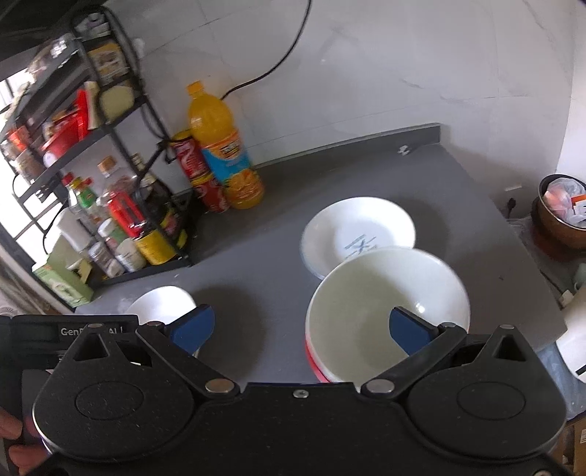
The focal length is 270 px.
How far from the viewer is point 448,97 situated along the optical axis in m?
0.504

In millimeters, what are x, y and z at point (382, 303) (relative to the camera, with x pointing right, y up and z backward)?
(94, -72, -301)

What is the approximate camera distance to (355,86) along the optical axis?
1.616 feet

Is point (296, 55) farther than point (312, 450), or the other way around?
point (296, 55)

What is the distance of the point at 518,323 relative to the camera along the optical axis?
0.267 meters

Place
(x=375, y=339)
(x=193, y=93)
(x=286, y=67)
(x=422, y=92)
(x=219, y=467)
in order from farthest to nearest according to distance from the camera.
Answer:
(x=422, y=92) → (x=286, y=67) → (x=193, y=93) → (x=375, y=339) → (x=219, y=467)

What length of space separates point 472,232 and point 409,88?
1.116 feet

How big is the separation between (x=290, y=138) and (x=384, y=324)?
17.42 inches

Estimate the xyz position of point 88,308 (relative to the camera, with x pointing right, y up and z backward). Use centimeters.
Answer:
(-54.7, -17.3, -52.5)

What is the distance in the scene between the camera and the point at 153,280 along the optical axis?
0.523 meters

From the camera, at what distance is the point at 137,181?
1.308 feet

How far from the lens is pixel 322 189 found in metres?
0.563

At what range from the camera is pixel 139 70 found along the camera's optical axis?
1.321 feet

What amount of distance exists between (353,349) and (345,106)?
476 millimetres

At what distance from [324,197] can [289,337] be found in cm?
29.4

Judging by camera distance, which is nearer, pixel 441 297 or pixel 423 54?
pixel 441 297

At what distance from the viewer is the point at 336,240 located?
449mm

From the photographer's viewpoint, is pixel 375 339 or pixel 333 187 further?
pixel 333 187

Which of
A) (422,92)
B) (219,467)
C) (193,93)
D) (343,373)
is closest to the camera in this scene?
(219,467)

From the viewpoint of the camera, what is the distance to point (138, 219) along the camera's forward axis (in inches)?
17.67

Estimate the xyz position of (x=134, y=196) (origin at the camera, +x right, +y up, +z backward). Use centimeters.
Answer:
(-30.8, 8.4, -43.0)

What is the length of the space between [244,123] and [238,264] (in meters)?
0.300

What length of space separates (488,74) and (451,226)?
0.433m
